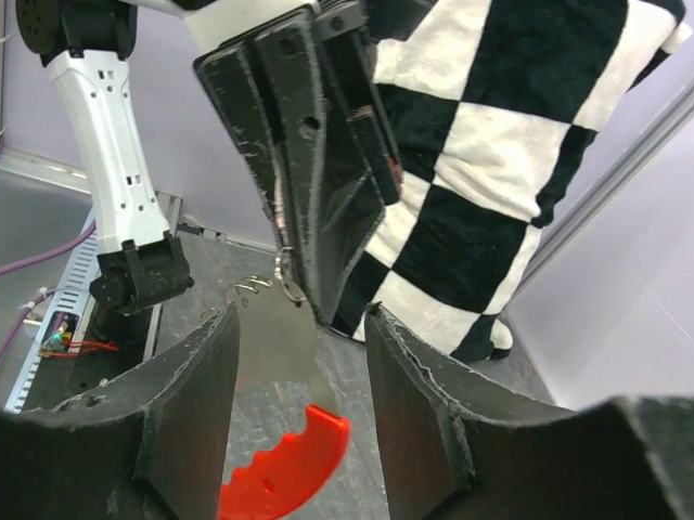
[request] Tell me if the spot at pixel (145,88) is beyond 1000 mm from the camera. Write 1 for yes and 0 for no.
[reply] 0
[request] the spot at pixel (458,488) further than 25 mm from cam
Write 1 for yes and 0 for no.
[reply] 1
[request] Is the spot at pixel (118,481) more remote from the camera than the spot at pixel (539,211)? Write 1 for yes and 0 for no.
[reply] 0
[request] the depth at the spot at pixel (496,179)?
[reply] Roughly 614 mm.
